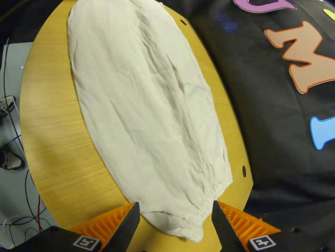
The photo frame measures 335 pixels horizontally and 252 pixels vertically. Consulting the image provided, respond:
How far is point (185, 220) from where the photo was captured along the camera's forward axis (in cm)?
21.0

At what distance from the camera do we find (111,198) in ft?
0.50

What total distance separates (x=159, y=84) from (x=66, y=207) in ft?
0.83

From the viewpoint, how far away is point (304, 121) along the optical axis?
0.46 meters

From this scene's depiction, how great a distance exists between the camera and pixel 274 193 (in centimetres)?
61.2

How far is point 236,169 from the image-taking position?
49.6 cm

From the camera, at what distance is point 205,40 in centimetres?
70.3

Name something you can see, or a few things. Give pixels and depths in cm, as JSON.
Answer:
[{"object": "trousers", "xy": [147, 106], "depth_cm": 22.8}]

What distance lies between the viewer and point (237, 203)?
0.43 m

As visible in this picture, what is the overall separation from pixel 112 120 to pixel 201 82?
0.35 metres

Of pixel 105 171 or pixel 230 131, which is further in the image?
pixel 230 131

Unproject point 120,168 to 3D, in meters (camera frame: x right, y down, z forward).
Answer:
(-0.059, 0.058, 0.174)

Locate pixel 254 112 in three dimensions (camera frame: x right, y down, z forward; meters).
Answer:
(0.393, -0.078, 0.615)

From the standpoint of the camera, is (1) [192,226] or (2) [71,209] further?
(1) [192,226]

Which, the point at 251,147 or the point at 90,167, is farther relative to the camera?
the point at 251,147

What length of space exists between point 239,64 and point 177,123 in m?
0.57

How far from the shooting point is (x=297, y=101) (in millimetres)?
469

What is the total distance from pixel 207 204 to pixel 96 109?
0.28 m
